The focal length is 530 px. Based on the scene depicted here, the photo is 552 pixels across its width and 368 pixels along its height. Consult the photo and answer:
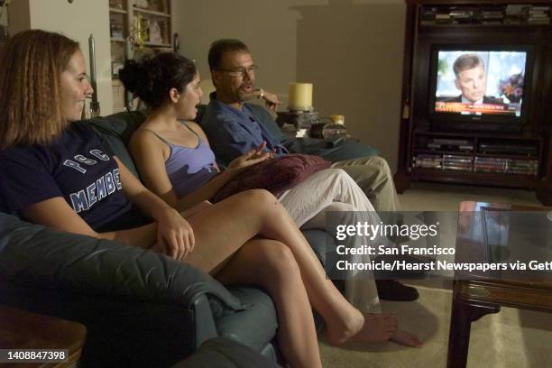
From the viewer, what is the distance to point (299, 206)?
1847 millimetres

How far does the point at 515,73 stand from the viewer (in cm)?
393

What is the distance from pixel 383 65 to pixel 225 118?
2670 mm

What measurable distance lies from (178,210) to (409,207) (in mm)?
2321

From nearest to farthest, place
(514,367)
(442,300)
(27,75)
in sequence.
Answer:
(27,75)
(514,367)
(442,300)

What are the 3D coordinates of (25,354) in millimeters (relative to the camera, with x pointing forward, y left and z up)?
(806, 382, -261)

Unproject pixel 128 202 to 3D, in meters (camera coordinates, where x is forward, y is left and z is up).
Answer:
(1.62, 0.45, -0.06)

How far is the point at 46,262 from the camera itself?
1.07 m

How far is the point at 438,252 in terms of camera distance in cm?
250

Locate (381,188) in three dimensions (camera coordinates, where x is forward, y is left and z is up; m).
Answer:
(2.30, -0.46, -0.02)

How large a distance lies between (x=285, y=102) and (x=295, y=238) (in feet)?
11.6

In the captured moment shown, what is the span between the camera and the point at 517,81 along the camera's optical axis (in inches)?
155

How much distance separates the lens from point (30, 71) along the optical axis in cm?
133

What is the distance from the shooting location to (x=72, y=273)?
3.45 feet

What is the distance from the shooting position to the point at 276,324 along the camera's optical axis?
53.7 inches

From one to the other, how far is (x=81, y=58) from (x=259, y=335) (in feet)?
2.90

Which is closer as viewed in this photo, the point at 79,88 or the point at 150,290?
the point at 150,290

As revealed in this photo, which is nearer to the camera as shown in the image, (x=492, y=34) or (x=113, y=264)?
(x=113, y=264)

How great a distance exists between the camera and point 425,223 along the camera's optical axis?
2.89 meters

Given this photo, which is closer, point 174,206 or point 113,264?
point 113,264

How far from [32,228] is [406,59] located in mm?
3432

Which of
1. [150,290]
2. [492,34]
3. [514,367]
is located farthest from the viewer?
[492,34]

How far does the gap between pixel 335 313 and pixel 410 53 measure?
9.75 feet
